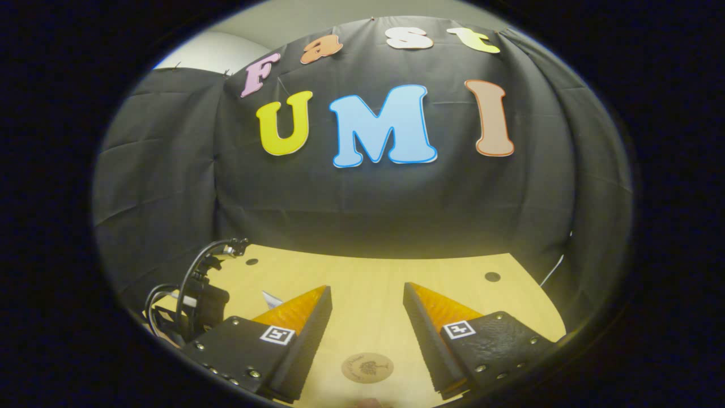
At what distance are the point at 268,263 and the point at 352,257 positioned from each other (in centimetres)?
33.3

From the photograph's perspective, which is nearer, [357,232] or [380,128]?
[380,128]

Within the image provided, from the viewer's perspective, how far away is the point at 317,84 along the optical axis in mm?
544

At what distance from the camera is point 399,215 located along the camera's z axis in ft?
1.926

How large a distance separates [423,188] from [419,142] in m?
0.162

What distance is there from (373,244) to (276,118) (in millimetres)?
713

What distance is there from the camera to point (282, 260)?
611 mm

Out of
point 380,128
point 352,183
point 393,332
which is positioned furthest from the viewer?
point 352,183

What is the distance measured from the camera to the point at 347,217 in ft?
2.149

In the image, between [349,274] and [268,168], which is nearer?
[349,274]

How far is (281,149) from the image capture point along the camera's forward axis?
0.649m

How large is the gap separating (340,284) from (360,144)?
19.57 inches

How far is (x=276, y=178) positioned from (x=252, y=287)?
484 millimetres

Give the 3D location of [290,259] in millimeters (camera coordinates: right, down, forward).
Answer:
(-275, 220, 626)

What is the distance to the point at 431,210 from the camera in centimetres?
54.7

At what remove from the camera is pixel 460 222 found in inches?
20.73

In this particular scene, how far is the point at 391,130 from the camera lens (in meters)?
0.515

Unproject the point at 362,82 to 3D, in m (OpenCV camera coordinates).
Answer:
(0.000, -0.501, 0.495)

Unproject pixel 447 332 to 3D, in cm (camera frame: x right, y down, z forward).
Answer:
(4.2, 7.1, 6.2)

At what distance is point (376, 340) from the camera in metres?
0.271

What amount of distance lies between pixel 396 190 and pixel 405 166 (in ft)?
0.292

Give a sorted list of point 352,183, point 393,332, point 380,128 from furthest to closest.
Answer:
1. point 352,183
2. point 380,128
3. point 393,332
